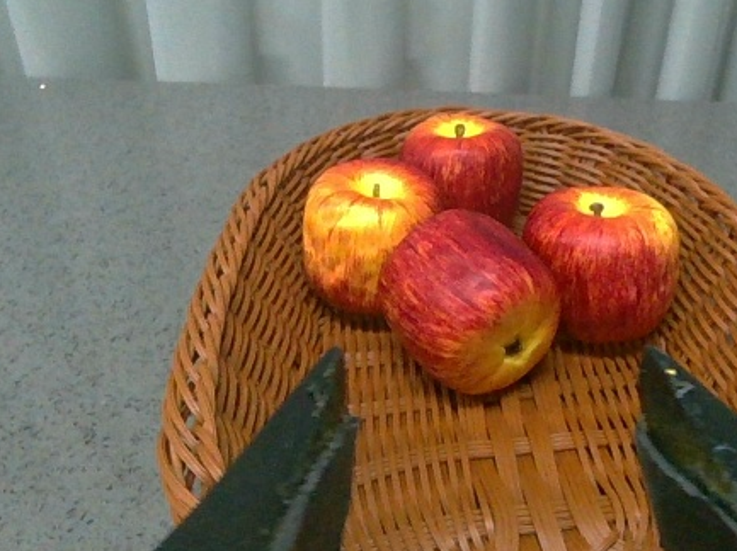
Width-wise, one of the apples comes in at 7.3 cm.
